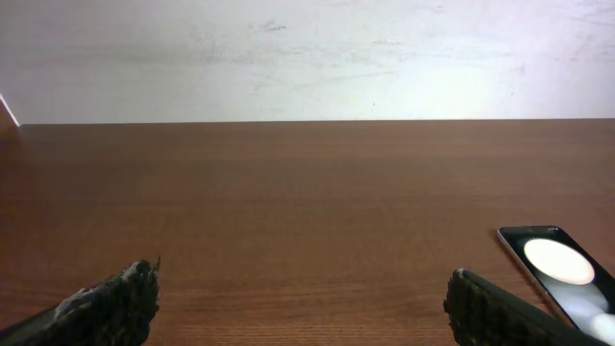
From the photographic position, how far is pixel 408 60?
56.0 cm

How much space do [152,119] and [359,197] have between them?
1.471 feet

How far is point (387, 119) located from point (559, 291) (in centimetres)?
41.1

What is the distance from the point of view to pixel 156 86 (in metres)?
0.576

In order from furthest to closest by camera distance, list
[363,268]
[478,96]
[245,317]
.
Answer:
[478,96]
[363,268]
[245,317]

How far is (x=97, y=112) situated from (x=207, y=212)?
0.396 meters

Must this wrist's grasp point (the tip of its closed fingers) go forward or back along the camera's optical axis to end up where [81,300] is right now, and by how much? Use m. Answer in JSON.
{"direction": "back", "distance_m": 0.026}

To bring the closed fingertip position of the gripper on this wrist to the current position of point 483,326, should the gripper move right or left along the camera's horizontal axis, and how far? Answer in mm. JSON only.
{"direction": "right", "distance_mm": 47}

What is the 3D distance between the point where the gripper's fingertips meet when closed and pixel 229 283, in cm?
22.4

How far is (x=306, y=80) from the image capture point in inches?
22.73

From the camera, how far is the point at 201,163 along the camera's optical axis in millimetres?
484

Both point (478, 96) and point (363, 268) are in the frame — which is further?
point (478, 96)

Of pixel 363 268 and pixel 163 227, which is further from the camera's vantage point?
pixel 163 227

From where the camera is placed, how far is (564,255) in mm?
313

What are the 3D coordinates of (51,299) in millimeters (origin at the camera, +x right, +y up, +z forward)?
(-234, -114, 281)

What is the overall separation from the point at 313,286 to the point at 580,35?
637 millimetres

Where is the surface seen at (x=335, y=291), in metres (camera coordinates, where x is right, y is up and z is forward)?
(0.026, -0.109, 0.287)

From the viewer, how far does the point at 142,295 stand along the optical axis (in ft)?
0.285

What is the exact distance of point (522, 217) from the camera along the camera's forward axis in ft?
1.220

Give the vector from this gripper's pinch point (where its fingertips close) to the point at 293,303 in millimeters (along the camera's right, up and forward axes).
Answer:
(-12, -81, 182)

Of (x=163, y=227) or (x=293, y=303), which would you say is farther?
(x=163, y=227)

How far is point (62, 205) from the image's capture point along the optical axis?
1.310 ft

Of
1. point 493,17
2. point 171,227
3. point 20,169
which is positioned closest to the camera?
point 171,227

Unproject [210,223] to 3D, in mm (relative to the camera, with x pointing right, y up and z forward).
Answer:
(-114, -59, 368)

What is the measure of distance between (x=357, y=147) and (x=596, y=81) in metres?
0.484

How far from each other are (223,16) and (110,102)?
0.909ft

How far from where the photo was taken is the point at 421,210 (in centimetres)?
38.4
